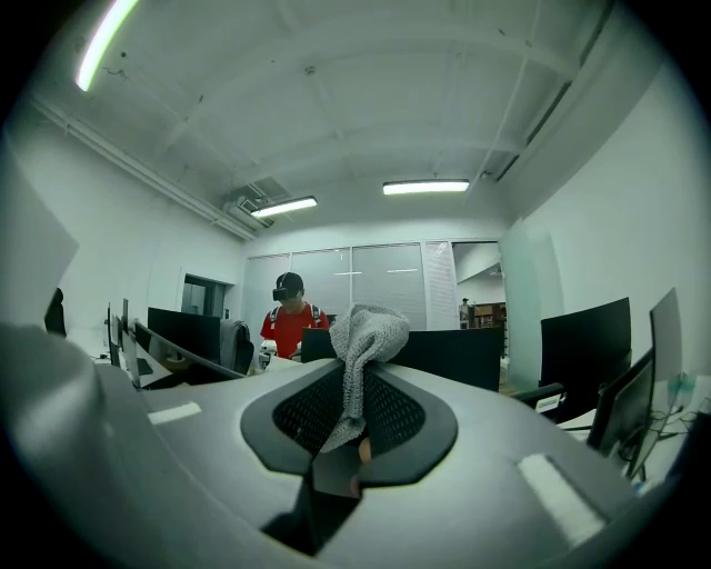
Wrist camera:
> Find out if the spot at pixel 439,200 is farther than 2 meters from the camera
yep
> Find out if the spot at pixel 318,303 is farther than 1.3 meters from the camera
yep
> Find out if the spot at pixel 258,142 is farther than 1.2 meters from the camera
yep
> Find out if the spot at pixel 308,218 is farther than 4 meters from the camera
nope
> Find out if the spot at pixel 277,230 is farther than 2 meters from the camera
yep
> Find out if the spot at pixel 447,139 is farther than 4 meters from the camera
nope
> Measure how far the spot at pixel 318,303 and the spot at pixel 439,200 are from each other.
2.81 meters
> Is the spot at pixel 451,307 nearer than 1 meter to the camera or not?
nope
